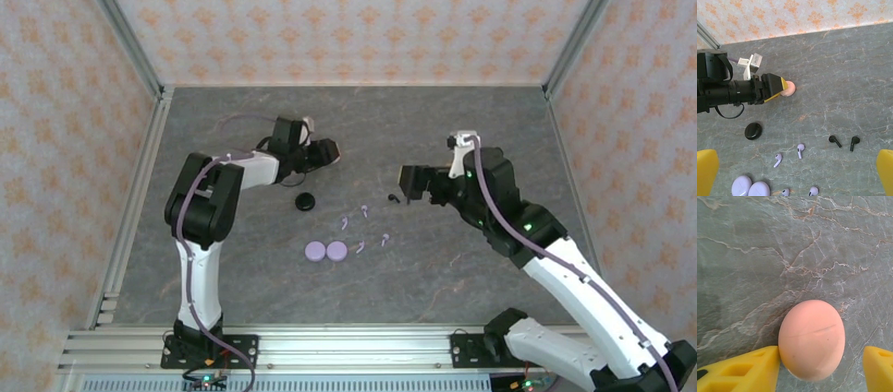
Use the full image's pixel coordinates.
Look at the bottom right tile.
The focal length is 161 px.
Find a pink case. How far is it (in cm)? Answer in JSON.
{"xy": [811, 339], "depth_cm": 8.8}
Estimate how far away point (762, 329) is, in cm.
9.6
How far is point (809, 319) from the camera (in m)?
0.092
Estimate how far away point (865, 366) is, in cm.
8.7
